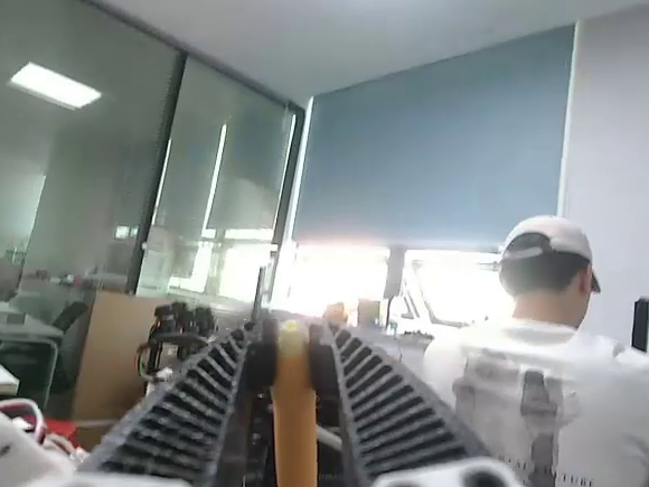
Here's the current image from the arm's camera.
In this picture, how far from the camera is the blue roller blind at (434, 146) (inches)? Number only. 101.8
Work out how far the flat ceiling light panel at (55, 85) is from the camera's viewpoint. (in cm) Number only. 254.3
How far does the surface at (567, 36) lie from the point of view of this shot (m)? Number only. 2.244
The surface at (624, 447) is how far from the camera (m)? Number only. 0.710
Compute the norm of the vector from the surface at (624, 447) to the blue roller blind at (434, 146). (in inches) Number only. 80.1
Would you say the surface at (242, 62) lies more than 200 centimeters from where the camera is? Yep.
